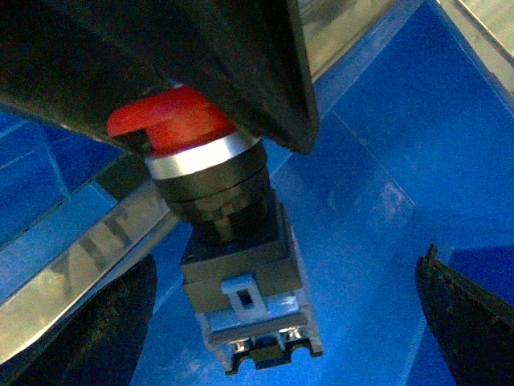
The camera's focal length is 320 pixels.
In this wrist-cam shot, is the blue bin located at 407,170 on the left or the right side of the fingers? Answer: right
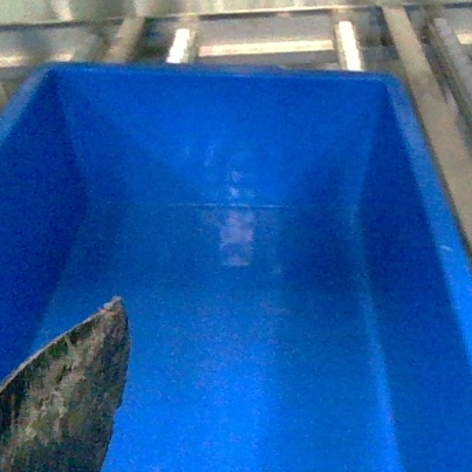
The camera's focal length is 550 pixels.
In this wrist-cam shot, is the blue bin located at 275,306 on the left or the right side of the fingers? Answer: left
